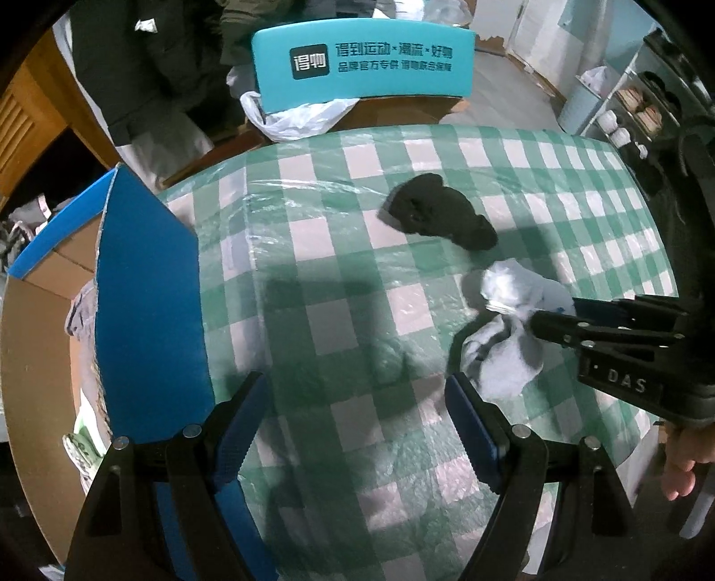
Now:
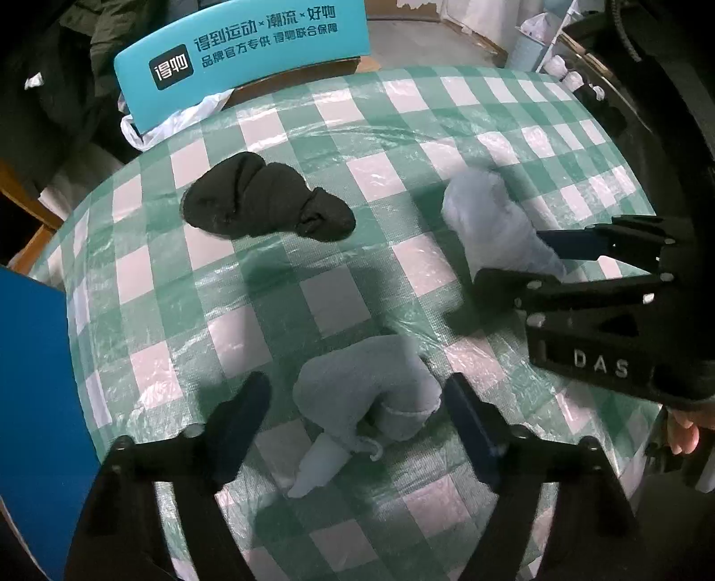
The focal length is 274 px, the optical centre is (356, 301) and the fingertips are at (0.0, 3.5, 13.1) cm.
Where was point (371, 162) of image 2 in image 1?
[495, 200]
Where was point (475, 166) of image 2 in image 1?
[555, 216]
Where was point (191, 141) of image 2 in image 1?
[362, 143]
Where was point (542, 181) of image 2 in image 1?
[594, 234]
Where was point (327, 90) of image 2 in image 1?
[467, 136]
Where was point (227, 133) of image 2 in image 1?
[395, 147]
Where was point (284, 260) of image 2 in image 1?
[444, 257]
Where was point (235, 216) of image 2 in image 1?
[425, 219]
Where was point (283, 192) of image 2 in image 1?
[467, 211]
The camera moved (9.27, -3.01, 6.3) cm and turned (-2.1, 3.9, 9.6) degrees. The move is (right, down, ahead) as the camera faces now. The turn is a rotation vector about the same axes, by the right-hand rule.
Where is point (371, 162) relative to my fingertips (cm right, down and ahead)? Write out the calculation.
Match in image 1: (495, 200)
Lens distortion: too large to triangulate
Depth ≈ 17.5 cm
Right of the camera ≈ 1.1 cm
Down from the camera ≈ -9.8 cm
From the fingertips = (right, down, depth) − fingertips = (1.1, -9.8, 17.5) − (0.0, 3.5, 13.1) = (1.1, -13.3, 4.4) cm
If I closed now, would that point be between the fingertips? no
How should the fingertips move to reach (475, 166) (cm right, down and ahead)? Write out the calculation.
Match in image 1: (555, 216)
Lens distortion: too large to triangulate
Depth ≈ 18.3 cm
Right of the camera ≈ 9.5 cm
Down from the camera ≈ -10.7 cm
From the fingertips = (right, down, depth) − fingertips = (9.5, -10.7, 18.3) − (0.0, 3.5, 13.1) = (9.5, -14.2, 5.2) cm
If I closed now, would that point be between the fingertips? no
